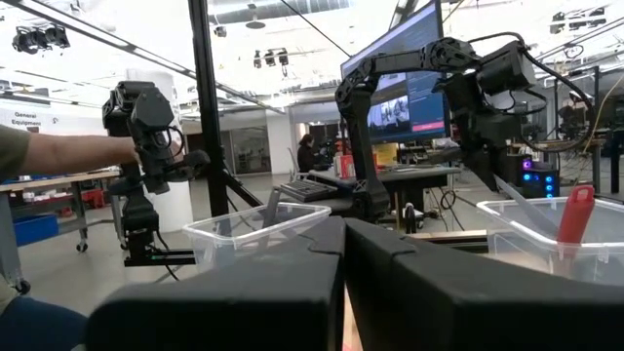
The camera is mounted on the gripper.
Prompt: What's the as-the-crow-flies distance from the surface at column 230, row 189 to the surface at column 485, row 133? Round it.
Response: About 59 cm

Prompt: Is it the surface at column 473, row 94 or the surface at column 308, row 115 that's farther from the camera?
Response: The surface at column 308, row 115

Prompt: How far away from the viewer does the surface at column 230, row 189 sit? Round it.
Response: About 82 cm

Prompt: What's the depth to the surface at column 393, row 189? Round it.
Response: About 117 cm

